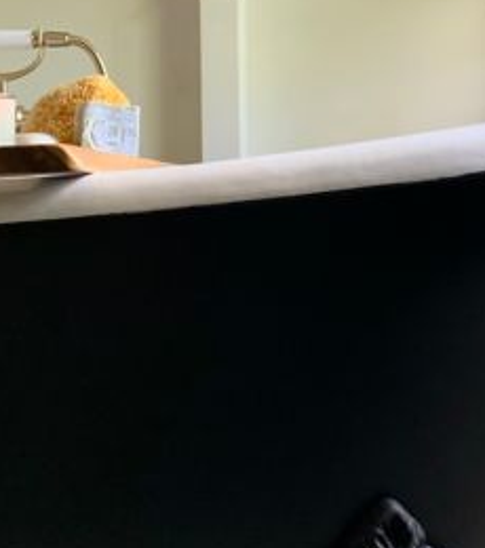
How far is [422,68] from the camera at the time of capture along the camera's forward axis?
2.04 m

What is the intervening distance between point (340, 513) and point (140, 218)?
11.4 inches

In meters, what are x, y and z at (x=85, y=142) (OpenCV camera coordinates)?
(-0.19, -0.16, 1.44)

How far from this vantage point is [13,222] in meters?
0.82

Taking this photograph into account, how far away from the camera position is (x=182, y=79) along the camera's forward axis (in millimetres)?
2110

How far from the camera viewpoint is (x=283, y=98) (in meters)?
2.07

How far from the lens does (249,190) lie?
2.58 ft

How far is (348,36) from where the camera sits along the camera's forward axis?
80.9 inches

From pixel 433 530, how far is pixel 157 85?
1.37 meters

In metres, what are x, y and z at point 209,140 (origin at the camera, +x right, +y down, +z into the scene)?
(-0.06, -0.24, 2.03)

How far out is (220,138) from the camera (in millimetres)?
2025

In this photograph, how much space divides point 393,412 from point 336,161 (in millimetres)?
219

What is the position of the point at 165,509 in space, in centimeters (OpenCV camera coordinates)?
(-6, 19, 89)

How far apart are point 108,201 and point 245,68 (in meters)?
1.32

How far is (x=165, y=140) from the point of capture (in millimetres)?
2118

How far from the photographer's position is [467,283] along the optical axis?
866mm
